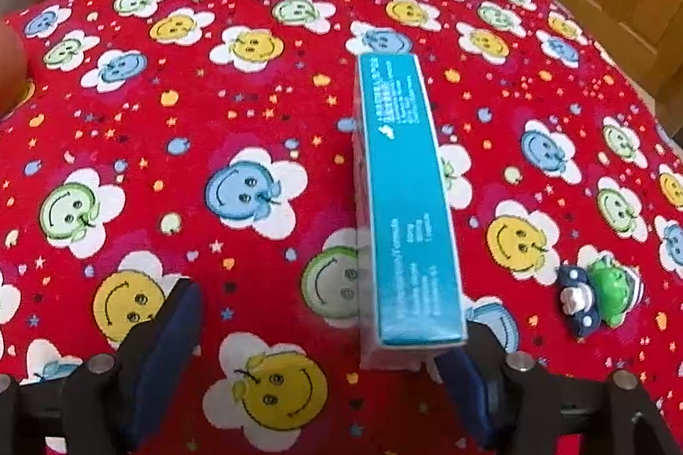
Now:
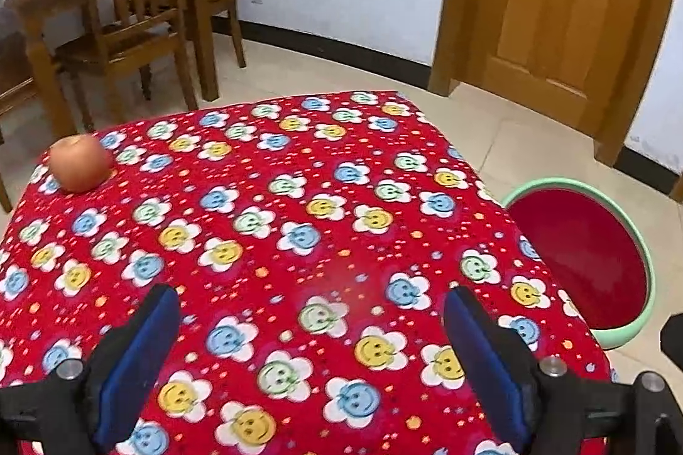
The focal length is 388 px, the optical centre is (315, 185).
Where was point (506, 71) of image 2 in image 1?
[578, 2]
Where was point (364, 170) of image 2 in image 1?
[569, 147]
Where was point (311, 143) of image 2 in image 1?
[458, 60]
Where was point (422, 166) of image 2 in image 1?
[641, 154]
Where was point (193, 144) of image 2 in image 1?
[200, 29]
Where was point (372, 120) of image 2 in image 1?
[543, 37]
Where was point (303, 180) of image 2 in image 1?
[465, 153]
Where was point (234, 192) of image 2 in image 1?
[297, 171]
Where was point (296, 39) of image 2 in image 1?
out of view
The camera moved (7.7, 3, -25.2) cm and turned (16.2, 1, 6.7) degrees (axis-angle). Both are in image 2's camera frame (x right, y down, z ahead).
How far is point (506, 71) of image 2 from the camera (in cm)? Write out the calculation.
In image 1: (578, 2)
Lens distortion: too large to triangulate
Estimated depth ≈ 169.6 cm
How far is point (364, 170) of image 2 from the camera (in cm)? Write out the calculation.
In image 1: (569, 147)
Lens distortion: too large to triangulate
Estimated depth ≈ 42.8 cm
